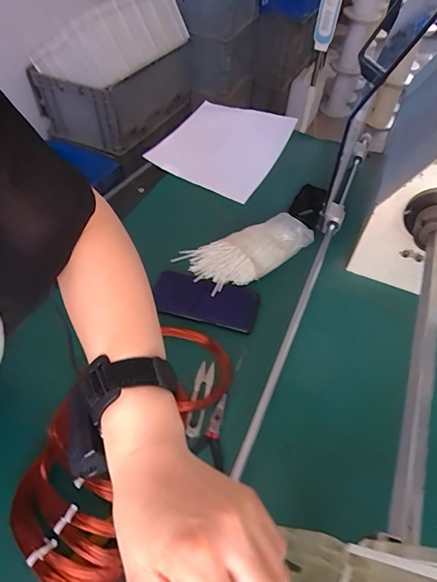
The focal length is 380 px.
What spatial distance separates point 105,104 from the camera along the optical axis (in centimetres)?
153.0

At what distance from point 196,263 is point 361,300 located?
0.309m

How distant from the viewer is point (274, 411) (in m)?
0.817

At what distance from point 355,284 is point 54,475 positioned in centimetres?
54.1

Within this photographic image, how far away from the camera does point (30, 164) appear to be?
0.262 m

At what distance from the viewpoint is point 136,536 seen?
20.8 cm

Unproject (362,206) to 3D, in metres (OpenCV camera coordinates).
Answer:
(0.332, -0.196, 0.871)

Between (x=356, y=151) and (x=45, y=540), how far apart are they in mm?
854

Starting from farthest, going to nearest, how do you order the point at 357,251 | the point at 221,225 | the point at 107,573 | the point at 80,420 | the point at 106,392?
the point at 221,225, the point at 357,251, the point at 107,573, the point at 80,420, the point at 106,392

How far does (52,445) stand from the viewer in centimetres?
43.7

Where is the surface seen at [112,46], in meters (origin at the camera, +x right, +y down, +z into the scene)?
(-0.384, -0.888, 1.379)

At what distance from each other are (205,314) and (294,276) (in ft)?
0.777

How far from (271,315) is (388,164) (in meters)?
0.410

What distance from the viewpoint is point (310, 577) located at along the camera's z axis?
0.884 feet

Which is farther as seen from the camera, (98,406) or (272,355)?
(272,355)

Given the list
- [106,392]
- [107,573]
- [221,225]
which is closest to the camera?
[106,392]

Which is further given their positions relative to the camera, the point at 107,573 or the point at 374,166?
the point at 374,166

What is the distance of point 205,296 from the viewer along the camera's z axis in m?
0.605

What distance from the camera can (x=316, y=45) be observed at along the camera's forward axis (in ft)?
5.520

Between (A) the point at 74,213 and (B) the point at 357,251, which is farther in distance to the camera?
(B) the point at 357,251

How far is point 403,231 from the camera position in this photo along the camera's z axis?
568mm

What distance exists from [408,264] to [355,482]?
43.3 centimetres

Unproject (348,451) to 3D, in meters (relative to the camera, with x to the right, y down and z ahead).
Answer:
(0.255, 0.315, 0.758)
